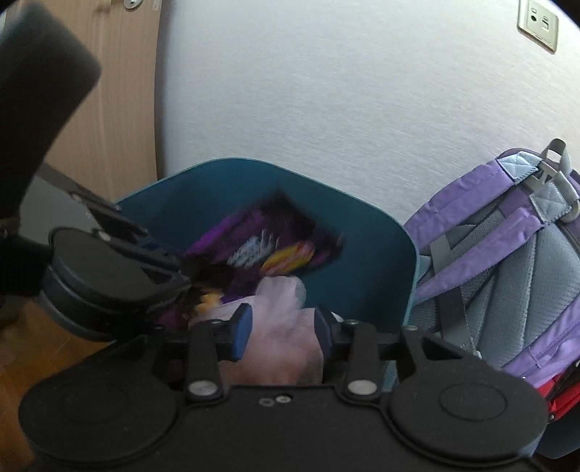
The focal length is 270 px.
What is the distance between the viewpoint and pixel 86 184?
61.3 cm

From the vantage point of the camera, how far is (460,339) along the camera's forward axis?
0.231 metres

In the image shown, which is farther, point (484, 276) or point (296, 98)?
point (296, 98)

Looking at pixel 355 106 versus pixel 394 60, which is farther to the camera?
pixel 355 106

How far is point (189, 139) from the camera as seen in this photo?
58.2 centimetres

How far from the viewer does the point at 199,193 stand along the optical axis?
27.0 cm

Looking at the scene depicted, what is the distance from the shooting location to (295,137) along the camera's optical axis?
0.483 metres

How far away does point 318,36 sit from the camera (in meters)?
0.358

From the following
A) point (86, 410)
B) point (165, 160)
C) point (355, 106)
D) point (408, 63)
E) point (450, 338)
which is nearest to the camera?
point (86, 410)

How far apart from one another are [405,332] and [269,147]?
493mm

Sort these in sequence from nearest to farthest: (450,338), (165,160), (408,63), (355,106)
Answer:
(450,338)
(408,63)
(355,106)
(165,160)

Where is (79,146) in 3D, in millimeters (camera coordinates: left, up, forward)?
(552, 268, 539)

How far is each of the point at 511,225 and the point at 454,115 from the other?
23.6 cm

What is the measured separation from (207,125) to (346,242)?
1.451ft

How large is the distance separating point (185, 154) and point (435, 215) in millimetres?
560

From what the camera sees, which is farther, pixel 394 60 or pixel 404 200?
pixel 404 200

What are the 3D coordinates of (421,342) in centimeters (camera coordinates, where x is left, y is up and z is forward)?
(-4.6, -3.2, 7.9)

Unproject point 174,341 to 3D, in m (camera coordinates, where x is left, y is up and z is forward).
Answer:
(0.036, -0.031, 0.080)

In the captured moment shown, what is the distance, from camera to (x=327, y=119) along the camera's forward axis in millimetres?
439

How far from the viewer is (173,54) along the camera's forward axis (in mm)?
464

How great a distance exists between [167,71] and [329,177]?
0.454m

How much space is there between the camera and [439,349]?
0.074m

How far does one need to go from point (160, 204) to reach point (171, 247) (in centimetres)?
5.2
